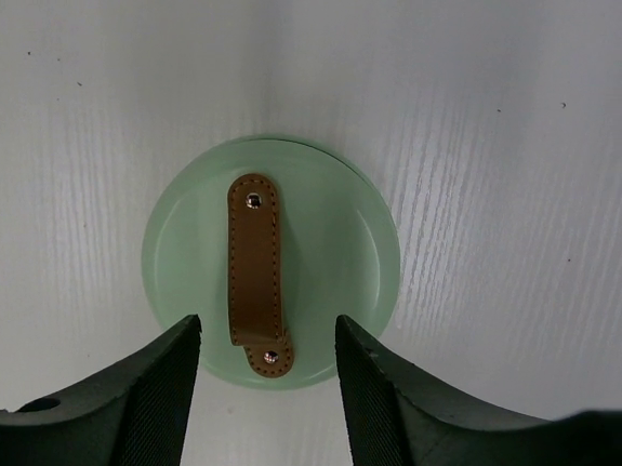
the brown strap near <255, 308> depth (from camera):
14.9 cm
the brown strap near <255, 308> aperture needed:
1.8 cm
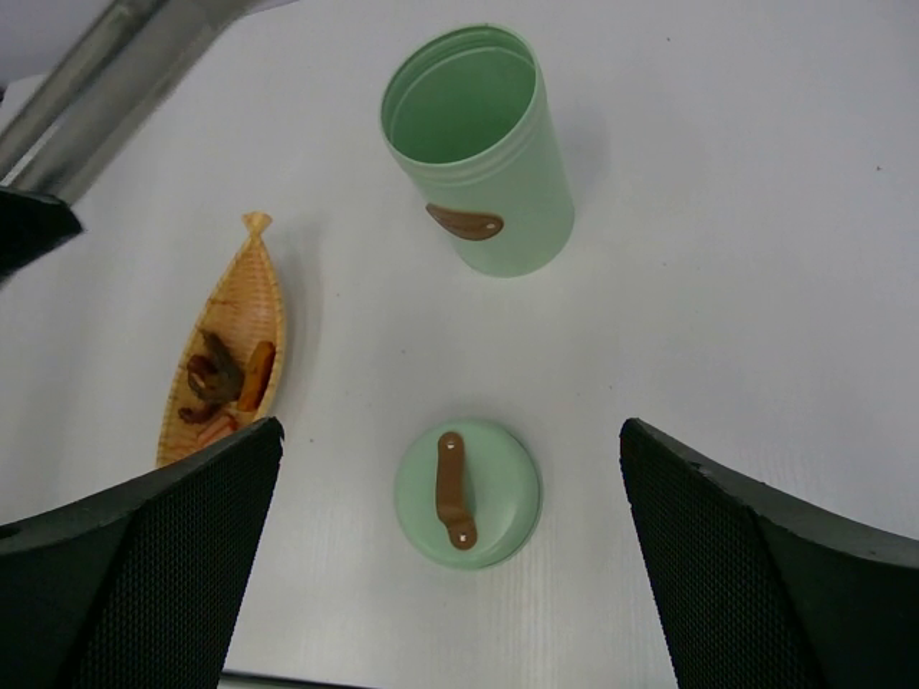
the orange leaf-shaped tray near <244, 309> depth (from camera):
52.1 cm
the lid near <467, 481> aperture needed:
10.5 cm
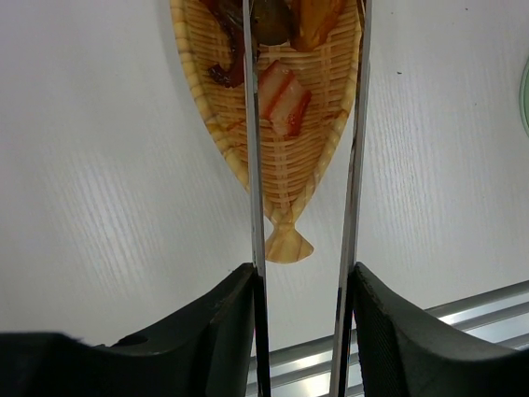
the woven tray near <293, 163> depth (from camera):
22.2 cm
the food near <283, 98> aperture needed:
3.6 cm
